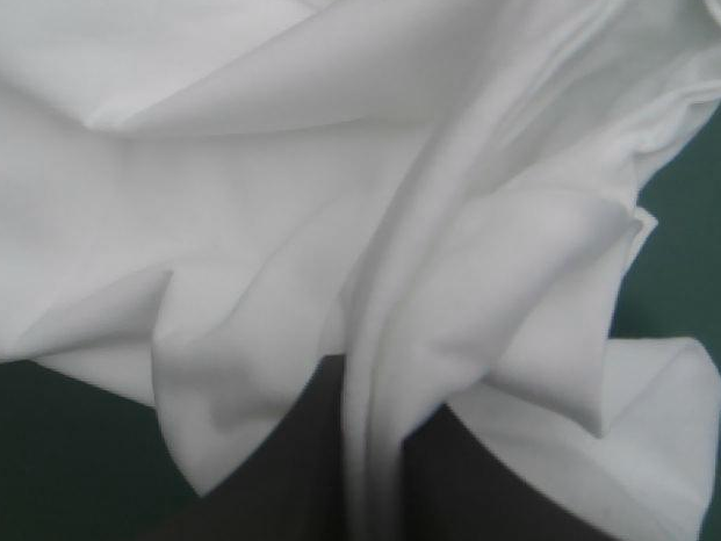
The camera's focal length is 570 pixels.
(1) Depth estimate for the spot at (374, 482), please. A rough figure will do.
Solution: Approximately 10 centimetres
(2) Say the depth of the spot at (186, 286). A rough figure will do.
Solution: Approximately 17 centimetres
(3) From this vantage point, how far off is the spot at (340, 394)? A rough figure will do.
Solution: Approximately 10 centimetres
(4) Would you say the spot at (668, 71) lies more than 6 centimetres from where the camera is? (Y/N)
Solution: Y
